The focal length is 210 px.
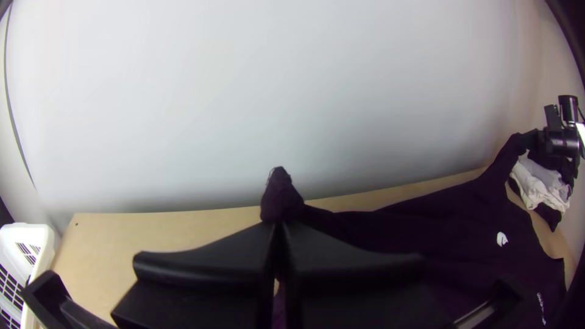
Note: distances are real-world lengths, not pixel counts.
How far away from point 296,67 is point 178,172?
0.27 meters

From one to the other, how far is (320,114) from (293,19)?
0.528 feet

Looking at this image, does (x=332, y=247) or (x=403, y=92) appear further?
(x=403, y=92)

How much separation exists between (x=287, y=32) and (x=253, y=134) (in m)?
0.17

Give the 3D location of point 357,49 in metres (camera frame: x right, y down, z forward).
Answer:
(0.127, -0.191, 0.279)

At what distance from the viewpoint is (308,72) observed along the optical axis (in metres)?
0.29

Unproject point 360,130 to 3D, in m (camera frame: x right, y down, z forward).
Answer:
(0.152, -0.071, 0.361)

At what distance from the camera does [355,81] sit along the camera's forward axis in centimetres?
31.0

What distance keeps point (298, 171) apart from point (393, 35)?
309mm

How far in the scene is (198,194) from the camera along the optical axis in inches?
14.90

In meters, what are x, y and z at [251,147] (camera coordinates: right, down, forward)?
(-0.043, -0.035, 0.347)

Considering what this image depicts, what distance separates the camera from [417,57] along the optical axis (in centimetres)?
29.6

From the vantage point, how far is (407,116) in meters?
0.36

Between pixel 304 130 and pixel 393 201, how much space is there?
18.8 centimetres

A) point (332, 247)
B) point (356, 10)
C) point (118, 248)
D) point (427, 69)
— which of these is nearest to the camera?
point (332, 247)

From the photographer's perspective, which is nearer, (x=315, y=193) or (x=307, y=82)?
(x=307, y=82)

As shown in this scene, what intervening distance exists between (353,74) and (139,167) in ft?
1.35

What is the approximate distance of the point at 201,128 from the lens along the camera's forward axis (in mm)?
315

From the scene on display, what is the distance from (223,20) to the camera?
0.23 m

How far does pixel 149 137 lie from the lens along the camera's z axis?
1.007 ft

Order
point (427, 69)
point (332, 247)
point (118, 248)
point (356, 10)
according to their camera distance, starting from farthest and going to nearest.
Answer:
point (427, 69) → point (356, 10) → point (118, 248) → point (332, 247)

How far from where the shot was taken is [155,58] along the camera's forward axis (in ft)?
0.79
